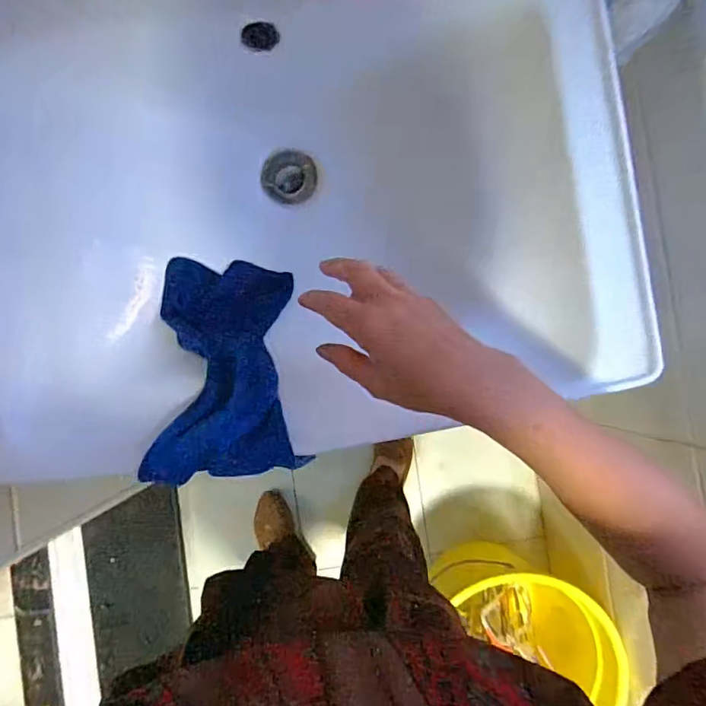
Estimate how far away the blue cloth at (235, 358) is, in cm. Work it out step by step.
Opposite edges: (177, 257), (177, 486)
Actual size ≈ 21.2 cm
Apparent size = 486 - 257 = 229 px
Focal length ≈ 510 px
Depth = focal length · actual size / apparent size = 510 · 21.2 / 229 = 47.2 cm
